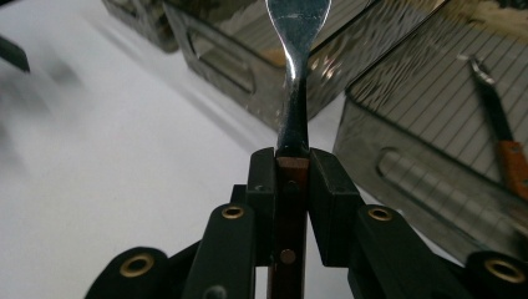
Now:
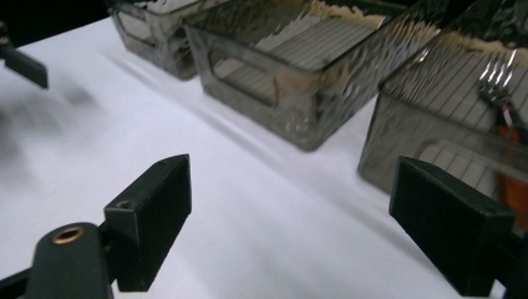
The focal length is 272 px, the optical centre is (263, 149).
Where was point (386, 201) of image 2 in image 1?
hidden
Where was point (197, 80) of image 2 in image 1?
[180, 54]
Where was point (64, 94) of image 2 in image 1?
[46, 69]
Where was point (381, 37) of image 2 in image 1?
[365, 21]
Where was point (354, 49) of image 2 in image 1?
[331, 39]
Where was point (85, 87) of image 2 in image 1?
[69, 59]
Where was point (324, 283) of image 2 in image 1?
hidden
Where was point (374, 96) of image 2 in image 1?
hidden
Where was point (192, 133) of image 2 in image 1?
[175, 115]
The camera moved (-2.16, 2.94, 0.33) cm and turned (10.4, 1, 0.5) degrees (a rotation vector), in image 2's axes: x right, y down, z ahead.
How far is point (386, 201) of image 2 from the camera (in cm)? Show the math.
In image 1: hidden, so can't triangulate
Estimated depth ≈ 18.9 cm
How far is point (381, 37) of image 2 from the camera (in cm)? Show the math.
In image 1: (365, 21)
Lens distortion: small
Without the rotation = (365, 21) rotated by (-10.4, -1, -0.5) degrees = (352, 77)
Shift in y = 77 - 37 = 40 px
Pixels from centre = 77 - 149 = -72 px
Depth = (focal length · move down - pixels from centre · move ahead) / shift = (272 · 2.94 - (-72) · 0.33) / 40 = (799.68 - (-23.76)) / 40 = 823.44 / 40 = 20.6 cm
